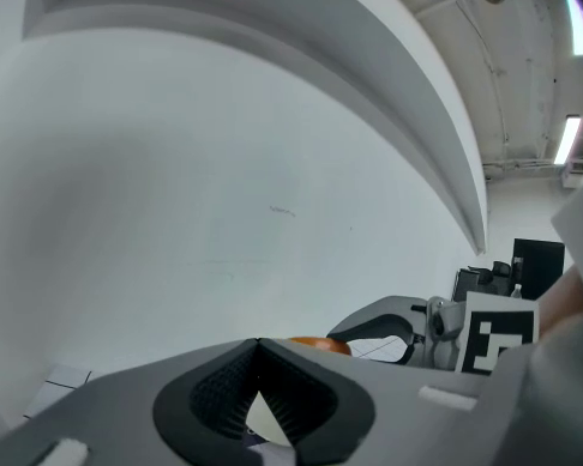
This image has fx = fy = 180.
Input: what depth is point (132, 151) at
I need it in cm. Leave out the unit.
Output: 16.7
Input: Does point (277, 144) appear closer to the camera than point (116, 132) in this picture?
Output: no
Input: How far is point (169, 340) from where the picture was taken, in cm? Leave out the unit.
Output: 19.3
Input: what is distance of point (247, 101) to the camera
I need it in cm. Leave out the unit.
Output: 25.2
Input: Estimate the camera's range to point (254, 334). I need it in cm. Leave out the unit.
Output: 27.1
